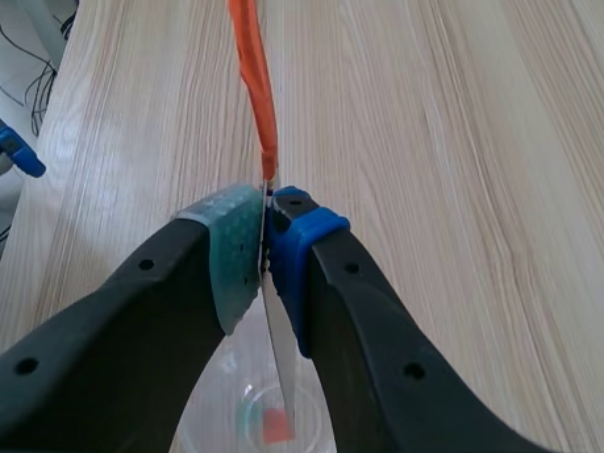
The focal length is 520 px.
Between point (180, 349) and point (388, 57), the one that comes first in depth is point (180, 349).
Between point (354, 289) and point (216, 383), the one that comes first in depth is point (354, 289).
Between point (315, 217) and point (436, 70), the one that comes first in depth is point (315, 217).
